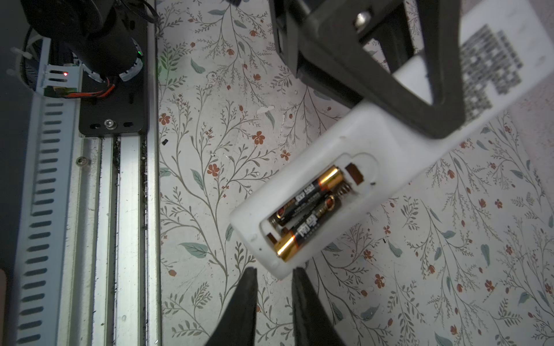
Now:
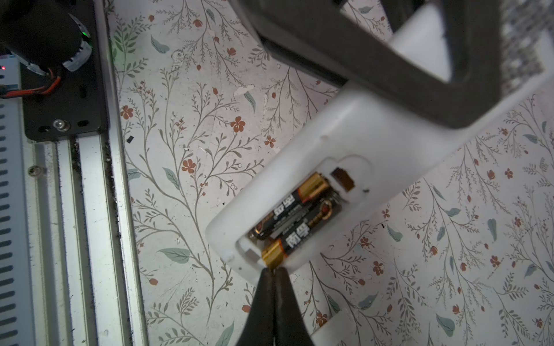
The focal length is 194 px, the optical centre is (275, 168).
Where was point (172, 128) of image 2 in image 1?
[202, 136]
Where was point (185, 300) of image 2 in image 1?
[200, 293]
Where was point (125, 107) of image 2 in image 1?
[163, 114]
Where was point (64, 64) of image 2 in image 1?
[120, 75]
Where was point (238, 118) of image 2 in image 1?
[259, 132]
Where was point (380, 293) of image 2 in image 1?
[381, 306]
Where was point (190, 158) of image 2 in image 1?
[214, 163]
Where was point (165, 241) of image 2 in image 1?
[186, 236]
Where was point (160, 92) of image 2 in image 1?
[195, 104]
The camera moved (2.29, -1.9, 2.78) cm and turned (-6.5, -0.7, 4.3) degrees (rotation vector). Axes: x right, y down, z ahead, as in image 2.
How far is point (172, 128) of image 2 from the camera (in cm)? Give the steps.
Match in image 1: (202, 136)
Lens distortion: small
Corrected for the turn = (202, 136) rotated by (6.5, 0.7, -4.3) degrees = (200, 119)
Parallax in x = 200 - 172 = 28 px
Pixels from centre = 200 - 275 = -75 px
Depth = (focal length × move right - pixels from centre × move ahead) / parallax = (194 × 2.29 - (-75) × 2.78) / 28 = (444.26 - (-208.5)) / 28 = 652.76 / 28 = 23.3 cm
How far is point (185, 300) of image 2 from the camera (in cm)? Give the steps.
Match in image 1: (200, 293)
Lens distortion: small, but non-square pixels can throw off triangulation
Depth by eye ≈ 20.9 cm
